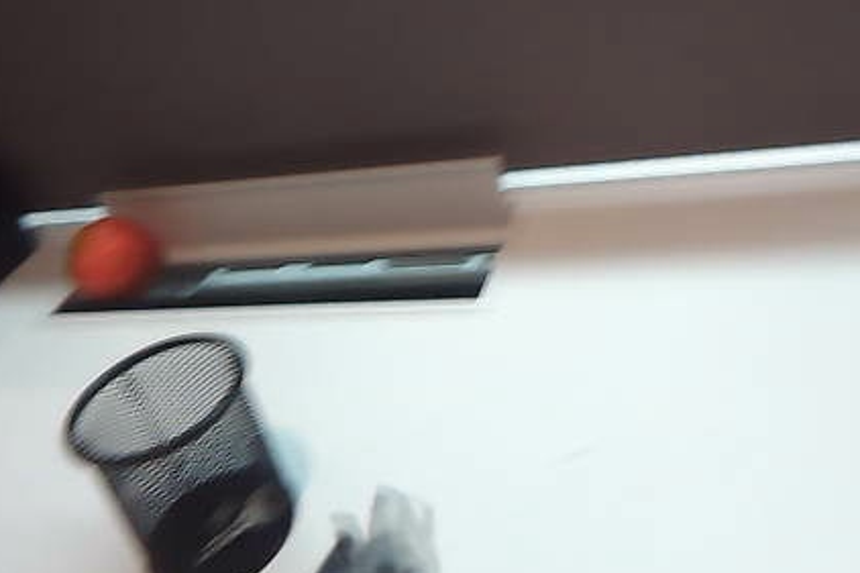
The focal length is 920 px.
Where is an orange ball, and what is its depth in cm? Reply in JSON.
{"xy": [113, 262], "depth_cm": 74.8}
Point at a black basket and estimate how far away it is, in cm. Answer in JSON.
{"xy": [178, 380], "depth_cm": 50.0}
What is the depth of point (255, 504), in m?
0.487
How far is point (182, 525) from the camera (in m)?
0.463
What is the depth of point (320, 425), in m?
0.564
